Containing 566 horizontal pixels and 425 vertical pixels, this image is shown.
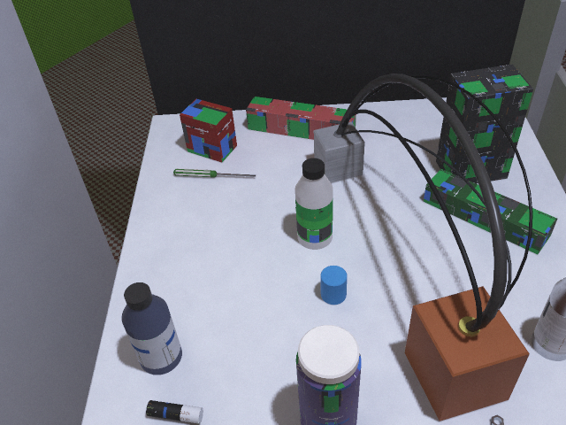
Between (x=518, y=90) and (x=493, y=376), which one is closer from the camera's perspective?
(x=493, y=376)

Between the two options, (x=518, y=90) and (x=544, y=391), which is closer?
(x=544, y=391)

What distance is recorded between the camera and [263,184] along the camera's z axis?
97.7 centimetres

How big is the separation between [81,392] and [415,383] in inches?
30.26

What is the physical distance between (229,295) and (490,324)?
348 mm

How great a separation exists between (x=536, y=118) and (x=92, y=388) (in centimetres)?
213.4

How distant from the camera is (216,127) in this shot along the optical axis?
0.968 metres

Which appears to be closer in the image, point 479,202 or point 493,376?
point 493,376

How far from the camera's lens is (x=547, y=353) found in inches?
28.34

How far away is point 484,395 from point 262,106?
0.616 metres

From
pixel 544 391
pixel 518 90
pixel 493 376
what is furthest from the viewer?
pixel 518 90

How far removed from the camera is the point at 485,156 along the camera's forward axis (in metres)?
0.911

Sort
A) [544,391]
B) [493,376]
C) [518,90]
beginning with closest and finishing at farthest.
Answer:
1. [493,376]
2. [544,391]
3. [518,90]

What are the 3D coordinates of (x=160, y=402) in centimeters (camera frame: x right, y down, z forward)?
(-14.5, 22.5, 69.3)

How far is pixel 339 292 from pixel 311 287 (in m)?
0.054

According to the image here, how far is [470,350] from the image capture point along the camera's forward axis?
62.3cm

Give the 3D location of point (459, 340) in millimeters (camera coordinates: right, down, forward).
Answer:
(188, 136, 632)

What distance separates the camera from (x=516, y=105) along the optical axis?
85.0 centimetres

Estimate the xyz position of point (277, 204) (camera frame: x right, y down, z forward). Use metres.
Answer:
(-0.009, -0.012, 0.941)

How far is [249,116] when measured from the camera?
106.1 cm

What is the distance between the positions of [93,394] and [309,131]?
56.3 cm

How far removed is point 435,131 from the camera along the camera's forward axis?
41.34 inches

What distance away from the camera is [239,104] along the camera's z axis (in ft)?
3.975
